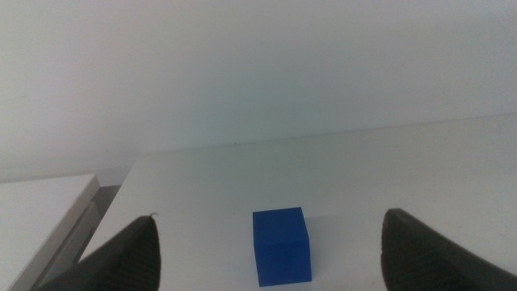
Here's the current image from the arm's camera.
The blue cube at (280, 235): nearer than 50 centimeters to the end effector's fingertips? yes
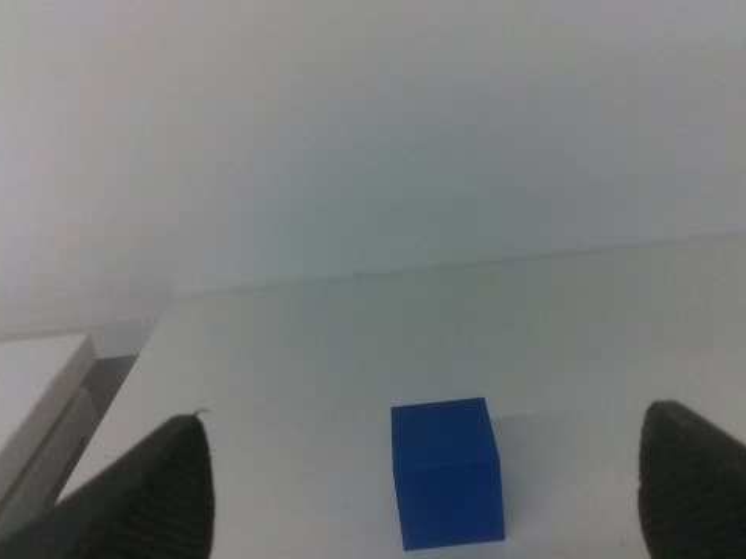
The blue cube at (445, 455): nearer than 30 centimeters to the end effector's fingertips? yes
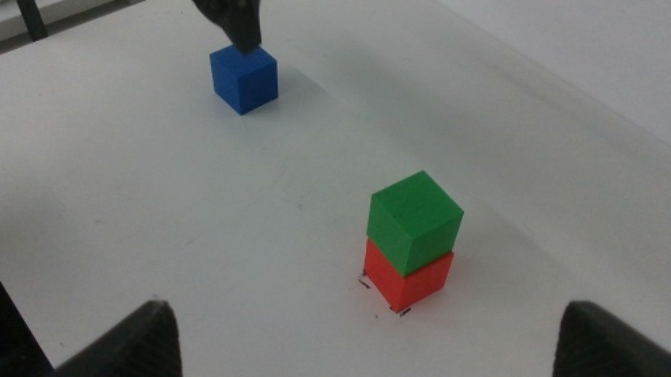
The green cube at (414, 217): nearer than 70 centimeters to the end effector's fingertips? yes
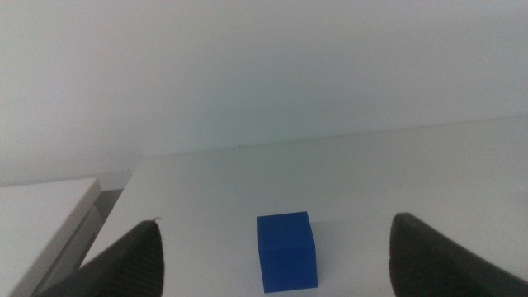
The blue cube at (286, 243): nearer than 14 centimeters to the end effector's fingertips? no
